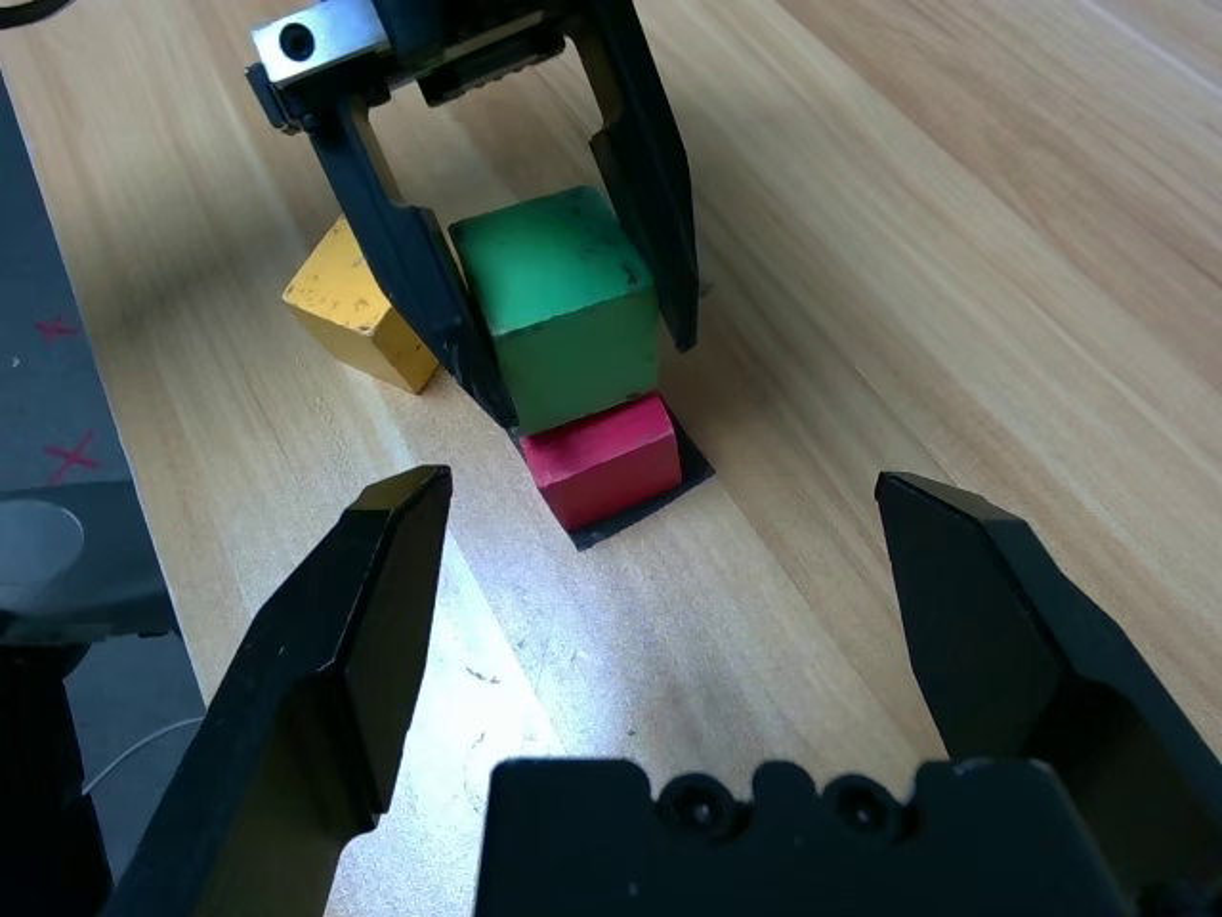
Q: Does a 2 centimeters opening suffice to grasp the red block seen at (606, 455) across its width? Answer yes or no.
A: no
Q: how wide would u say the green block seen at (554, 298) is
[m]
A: Somewhere near 0.042 meters.
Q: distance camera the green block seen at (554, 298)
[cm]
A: I'd estimate 17.6 centimeters.
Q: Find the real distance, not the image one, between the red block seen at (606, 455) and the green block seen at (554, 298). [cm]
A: Around 4.7 centimeters.
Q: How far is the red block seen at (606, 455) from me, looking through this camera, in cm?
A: 20.3 centimeters or so.
